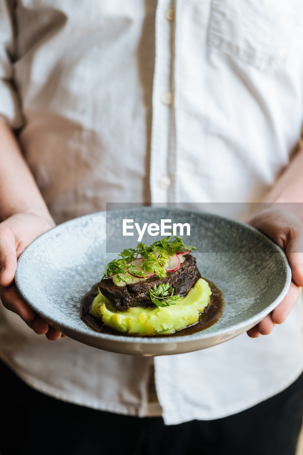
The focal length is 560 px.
Actual length of the braised meat seen at (143, 287), please. Answer: Maybe 9.0 cm.
What's the distance from my viewpoint to the braised meat seen at (143, 287)? Answer: Approximately 52.8 cm.
Depth estimate for the mashed potato seen at (155, 313), please. Answer: Close to 50.7 cm.
